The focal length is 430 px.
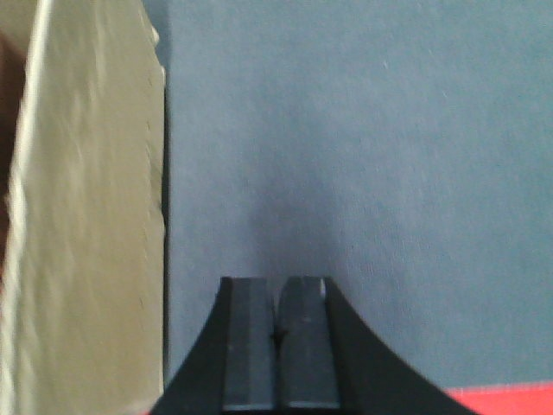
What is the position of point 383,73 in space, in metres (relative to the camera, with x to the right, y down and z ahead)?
(0.104, -0.118, 0.419)

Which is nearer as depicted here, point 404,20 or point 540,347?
point 540,347

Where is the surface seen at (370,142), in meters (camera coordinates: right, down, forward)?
(0.087, -0.048, 0.396)

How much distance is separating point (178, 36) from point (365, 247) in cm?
28.3

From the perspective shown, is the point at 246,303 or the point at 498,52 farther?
the point at 498,52

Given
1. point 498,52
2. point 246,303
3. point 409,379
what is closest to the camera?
point 409,379

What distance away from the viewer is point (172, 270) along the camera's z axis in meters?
0.360

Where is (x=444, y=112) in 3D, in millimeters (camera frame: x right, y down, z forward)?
(157, -76, 402)

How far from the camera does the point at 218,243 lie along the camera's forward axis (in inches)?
14.45

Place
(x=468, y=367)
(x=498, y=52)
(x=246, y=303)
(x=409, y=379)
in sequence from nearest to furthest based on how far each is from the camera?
(x=409, y=379) → (x=246, y=303) → (x=468, y=367) → (x=498, y=52)

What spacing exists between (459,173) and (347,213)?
0.106m

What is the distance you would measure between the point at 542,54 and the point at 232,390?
46.9 centimetres

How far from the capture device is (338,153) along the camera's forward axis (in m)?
0.394

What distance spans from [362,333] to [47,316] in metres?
0.103

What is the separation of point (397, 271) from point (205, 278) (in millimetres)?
160

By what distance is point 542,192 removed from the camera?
14.65 inches

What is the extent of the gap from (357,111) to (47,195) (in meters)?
0.314

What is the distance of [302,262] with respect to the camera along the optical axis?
36.1 cm

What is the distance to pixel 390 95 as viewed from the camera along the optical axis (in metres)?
0.411

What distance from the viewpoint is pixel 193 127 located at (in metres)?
0.405

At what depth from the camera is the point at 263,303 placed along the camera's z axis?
94mm

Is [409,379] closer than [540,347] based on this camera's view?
Yes

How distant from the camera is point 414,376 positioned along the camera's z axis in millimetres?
70
